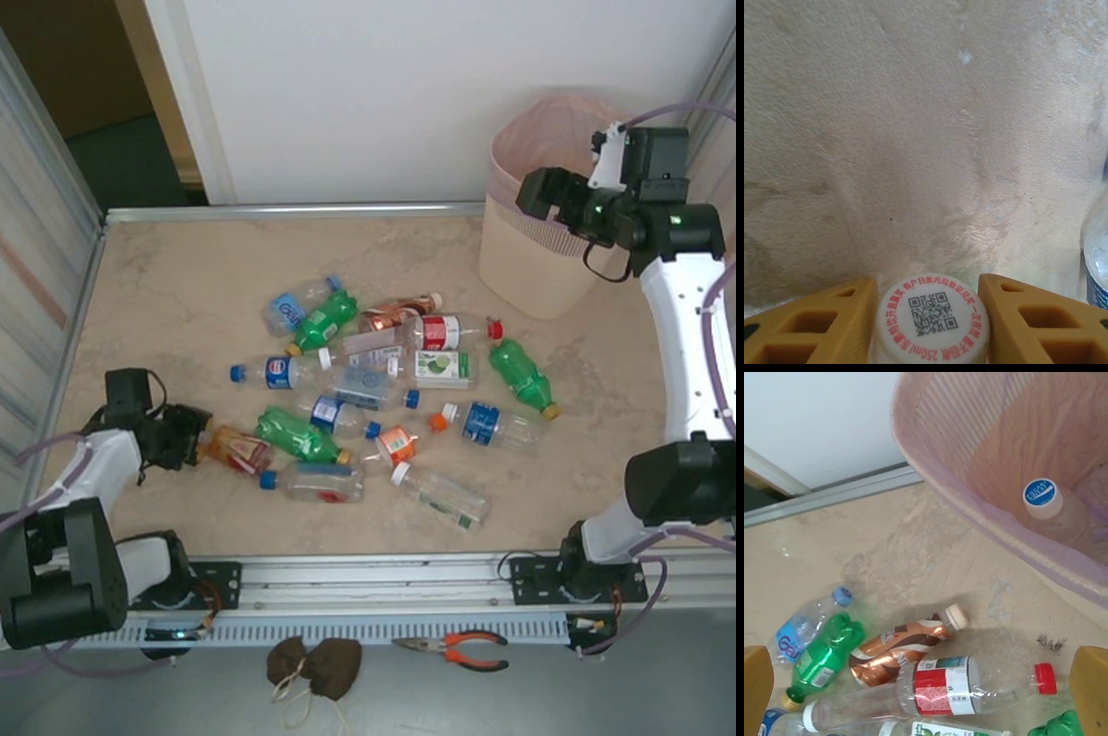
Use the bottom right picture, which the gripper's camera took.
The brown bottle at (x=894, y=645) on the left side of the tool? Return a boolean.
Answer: True
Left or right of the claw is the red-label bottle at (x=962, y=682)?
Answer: Right
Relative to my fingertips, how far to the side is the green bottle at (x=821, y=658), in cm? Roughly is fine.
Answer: 14 cm to the left
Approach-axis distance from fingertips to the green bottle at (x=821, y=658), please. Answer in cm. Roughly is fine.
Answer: Around 28 cm
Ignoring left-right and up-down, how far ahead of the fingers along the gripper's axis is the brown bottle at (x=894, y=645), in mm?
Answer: Around 251 mm
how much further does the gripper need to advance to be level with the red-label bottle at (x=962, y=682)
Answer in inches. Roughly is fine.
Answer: Around 7 in
